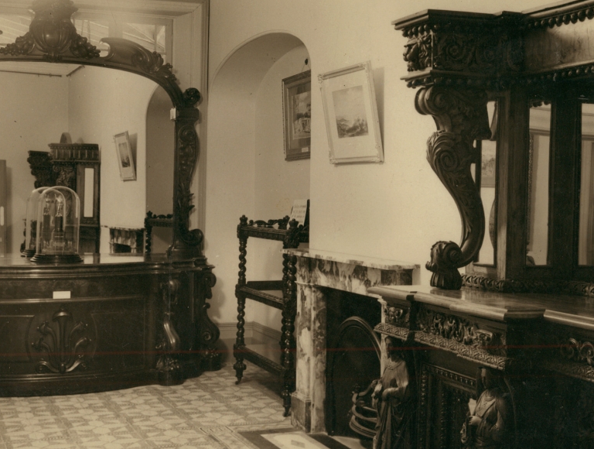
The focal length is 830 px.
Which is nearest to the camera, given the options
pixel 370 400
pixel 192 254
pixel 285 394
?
pixel 370 400

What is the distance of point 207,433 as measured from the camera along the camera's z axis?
17.3 ft

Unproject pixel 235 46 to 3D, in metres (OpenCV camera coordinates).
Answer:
(-0.51, -1.49, 6.94)

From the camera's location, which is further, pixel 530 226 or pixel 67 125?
pixel 67 125

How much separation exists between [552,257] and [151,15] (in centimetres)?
519

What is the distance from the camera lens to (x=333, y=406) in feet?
17.3

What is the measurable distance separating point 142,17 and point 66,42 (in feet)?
2.80

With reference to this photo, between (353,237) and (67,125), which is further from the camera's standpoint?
(67,125)

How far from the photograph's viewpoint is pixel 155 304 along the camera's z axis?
22.3 ft

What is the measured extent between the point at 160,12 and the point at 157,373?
317 cm

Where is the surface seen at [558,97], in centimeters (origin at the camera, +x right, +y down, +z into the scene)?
(100, -48, 314)

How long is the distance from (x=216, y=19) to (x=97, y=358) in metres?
3.13

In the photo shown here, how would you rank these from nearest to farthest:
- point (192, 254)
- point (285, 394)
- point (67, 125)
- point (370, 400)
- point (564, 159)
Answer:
point (564, 159)
point (370, 400)
point (285, 394)
point (192, 254)
point (67, 125)

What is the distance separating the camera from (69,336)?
21.1 feet

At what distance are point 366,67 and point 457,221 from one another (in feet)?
4.08

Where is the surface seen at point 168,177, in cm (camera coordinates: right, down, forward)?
(-132, -48, 847)

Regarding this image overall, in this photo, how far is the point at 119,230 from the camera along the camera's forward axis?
28.1 ft

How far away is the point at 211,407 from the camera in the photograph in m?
5.97

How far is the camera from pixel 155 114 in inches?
328

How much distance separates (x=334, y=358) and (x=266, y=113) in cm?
293

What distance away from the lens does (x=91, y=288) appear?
650cm

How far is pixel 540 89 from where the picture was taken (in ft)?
10.4

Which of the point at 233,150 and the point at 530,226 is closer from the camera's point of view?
the point at 530,226
